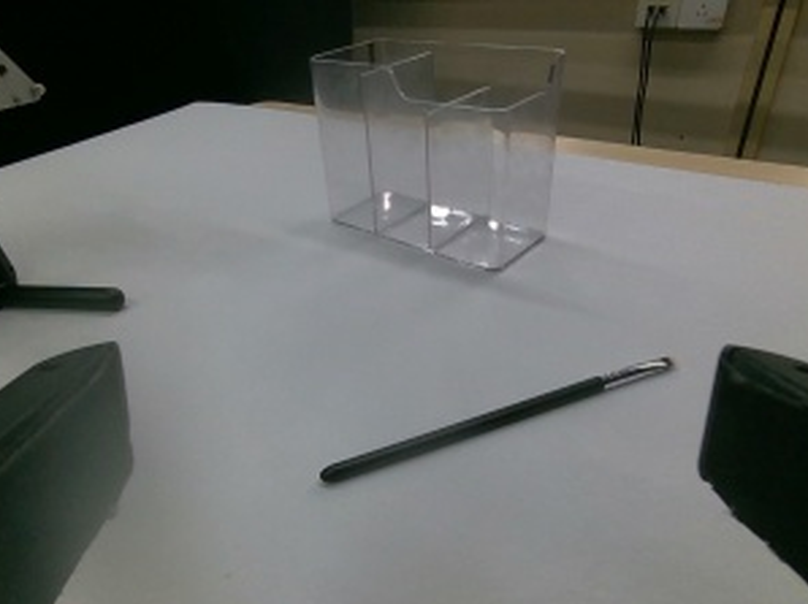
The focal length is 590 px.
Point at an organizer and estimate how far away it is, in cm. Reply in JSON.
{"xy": [435, 109], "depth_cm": 28.2}
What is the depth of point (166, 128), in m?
0.609
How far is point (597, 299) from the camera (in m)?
0.282
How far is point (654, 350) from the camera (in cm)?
24.7
